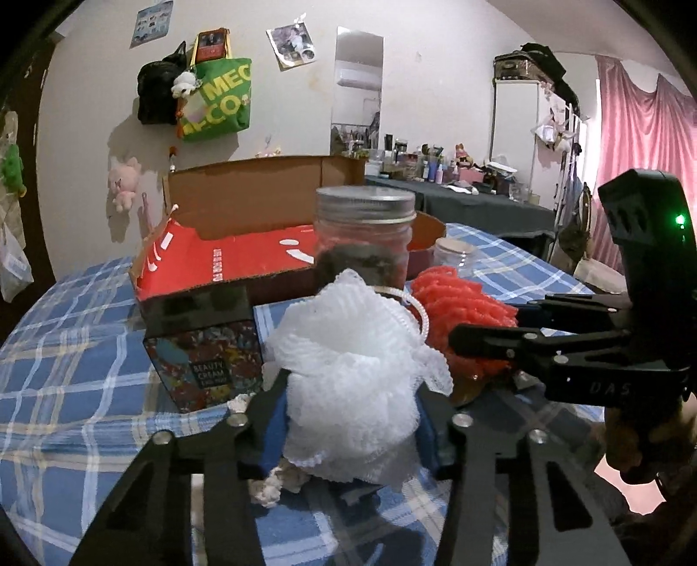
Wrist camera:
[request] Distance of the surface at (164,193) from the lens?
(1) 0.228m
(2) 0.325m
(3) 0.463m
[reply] (2) 0.325m
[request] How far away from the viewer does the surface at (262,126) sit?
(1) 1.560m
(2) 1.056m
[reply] (2) 1.056m
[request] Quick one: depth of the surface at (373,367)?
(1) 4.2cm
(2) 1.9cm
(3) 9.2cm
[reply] (3) 9.2cm
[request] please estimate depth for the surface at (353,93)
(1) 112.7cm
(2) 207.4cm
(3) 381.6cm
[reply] (1) 112.7cm
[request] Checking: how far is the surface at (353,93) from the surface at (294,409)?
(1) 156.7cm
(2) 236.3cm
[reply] (1) 156.7cm
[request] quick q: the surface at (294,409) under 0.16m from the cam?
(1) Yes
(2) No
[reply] (1) Yes
